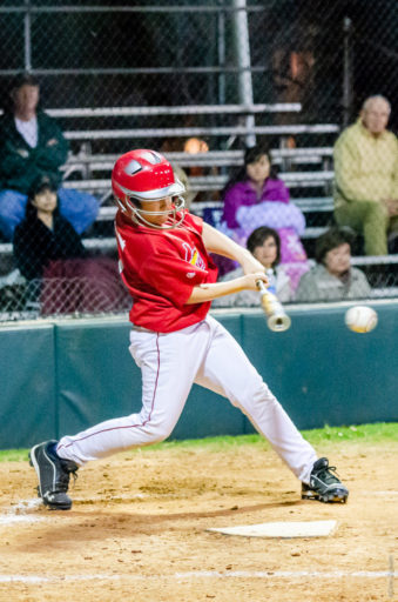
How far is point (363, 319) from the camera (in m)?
10.977
